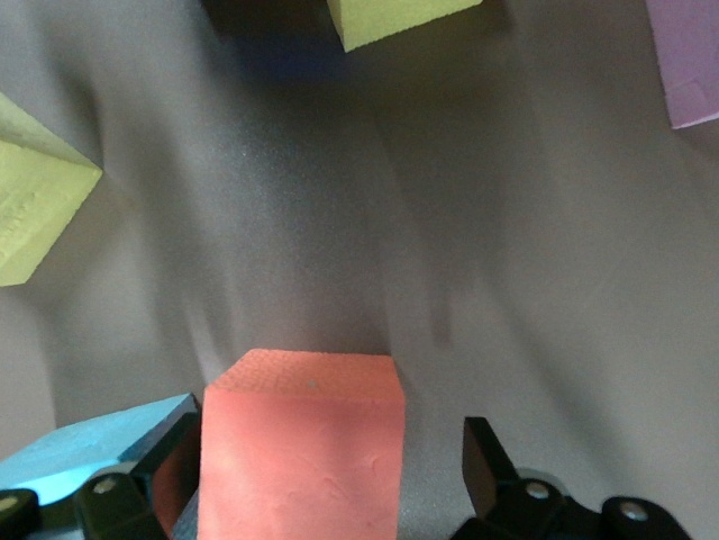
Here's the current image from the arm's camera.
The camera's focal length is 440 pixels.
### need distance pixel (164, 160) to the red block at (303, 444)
12.9 cm.

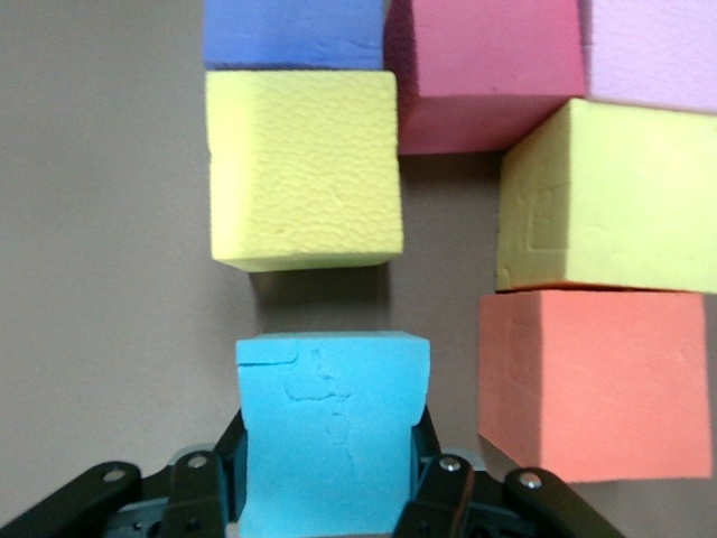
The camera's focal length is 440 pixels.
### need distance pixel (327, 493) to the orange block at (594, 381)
9.4 cm.

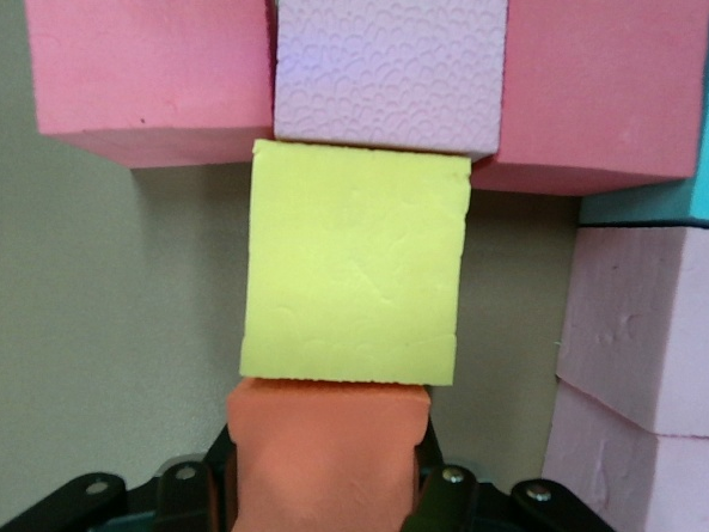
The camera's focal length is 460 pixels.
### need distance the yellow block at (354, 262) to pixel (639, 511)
12.0 cm.

